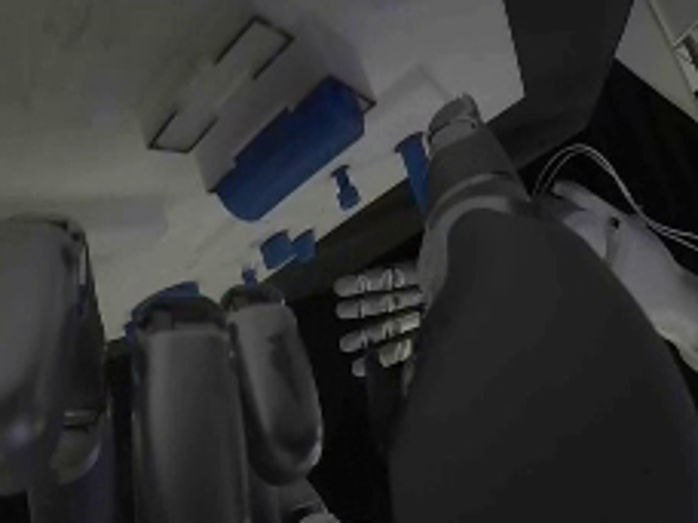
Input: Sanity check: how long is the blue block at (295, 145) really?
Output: Approx. 6 cm
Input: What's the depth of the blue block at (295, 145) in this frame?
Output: Approx. 15 cm
